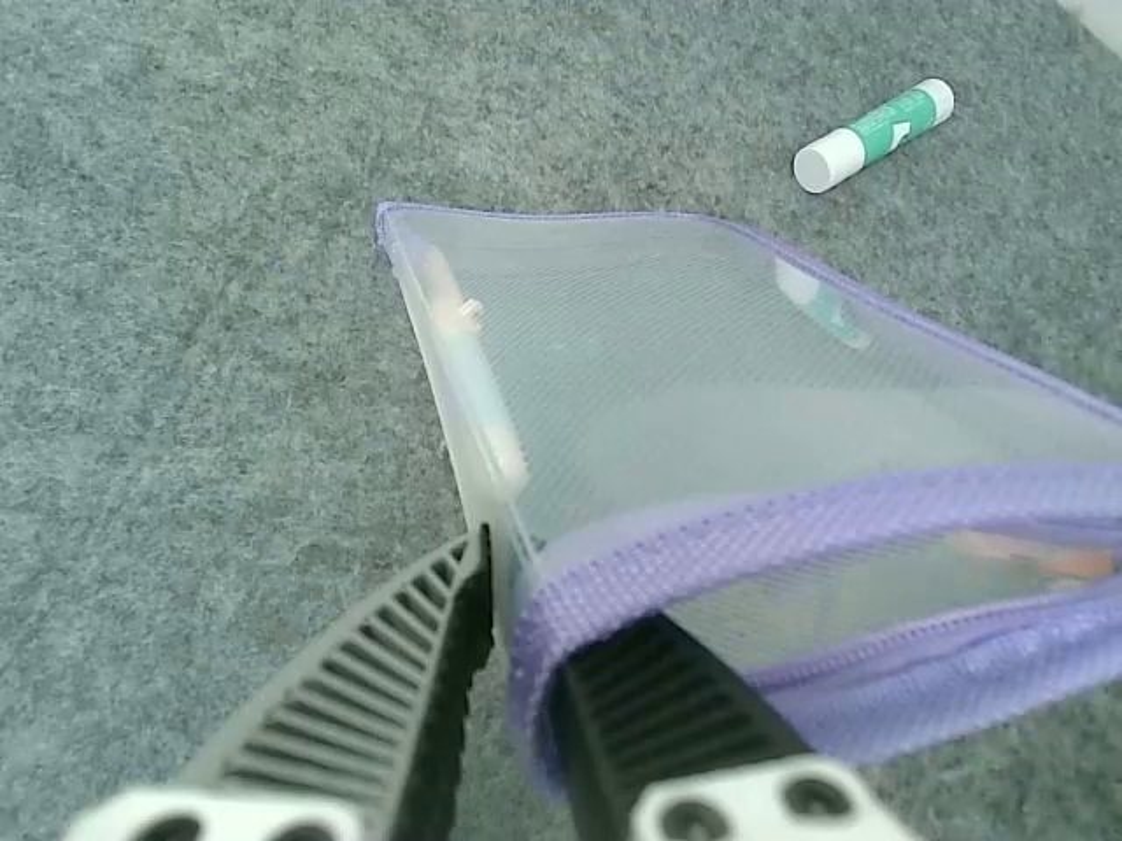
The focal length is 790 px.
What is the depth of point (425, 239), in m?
0.277
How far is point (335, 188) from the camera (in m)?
0.281
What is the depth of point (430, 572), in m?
0.122
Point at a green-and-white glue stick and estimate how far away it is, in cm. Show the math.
Location: (847, 149)
Opposite edges: (863, 116), (886, 155)
Size in the image = sqrt((886 - 863)^2 + (155 - 116)^2) = 45 px
True size ≈ 2.1 cm
Distance = focal length * true size / size in the image = 790 * 2.1 / 45 = 36.9 cm
